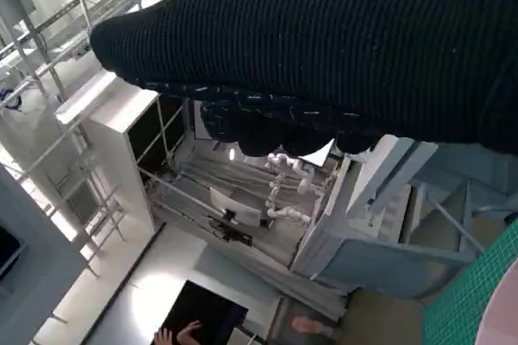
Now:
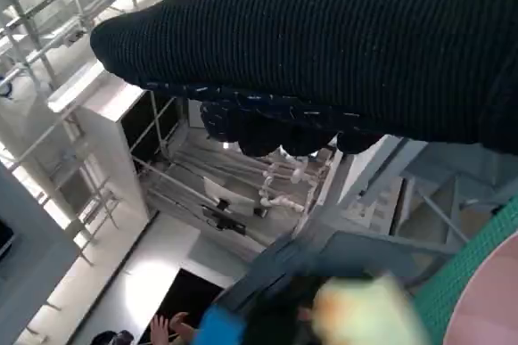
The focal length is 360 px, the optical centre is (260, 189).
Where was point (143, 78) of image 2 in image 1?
on the gripper
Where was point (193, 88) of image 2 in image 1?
on the gripper
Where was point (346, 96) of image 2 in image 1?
on the gripper
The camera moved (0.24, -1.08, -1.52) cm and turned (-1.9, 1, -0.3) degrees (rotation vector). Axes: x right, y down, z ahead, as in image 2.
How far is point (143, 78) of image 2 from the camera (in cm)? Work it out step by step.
Match in image 1: it moves with the camera, so can't triangulate
Depth: about 8.5 cm
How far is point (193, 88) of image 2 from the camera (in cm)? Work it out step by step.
Match in image 1: it moves with the camera, so can't triangulate
Depth: about 8.3 cm
